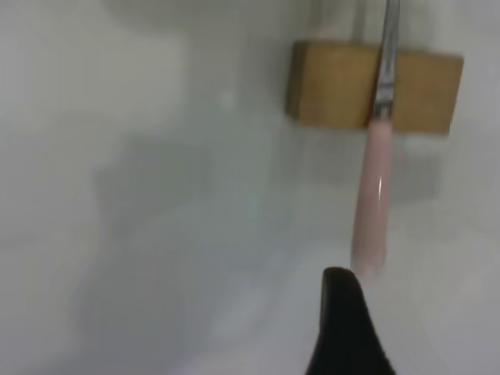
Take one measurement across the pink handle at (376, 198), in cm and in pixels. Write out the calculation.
Physical size ≈ 1.2 cm
Edges: (358, 197), (388, 199)
Apparent size = sqrt((388 - 358)^2 + (199 - 197)^2) = 30 px
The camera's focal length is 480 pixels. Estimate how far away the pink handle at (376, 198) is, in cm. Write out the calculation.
Distance from the camera = focal length * physical size / apparent size = 480 * 1.2 / 30 = 19.2 cm
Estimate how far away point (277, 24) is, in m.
0.206
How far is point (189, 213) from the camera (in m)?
0.222
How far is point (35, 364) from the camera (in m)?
0.232
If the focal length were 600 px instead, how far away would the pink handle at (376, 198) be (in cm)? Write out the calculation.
Distance from the camera = focal length * physical size / apparent size = 600 * 1.2 / 30 = 24.0 cm
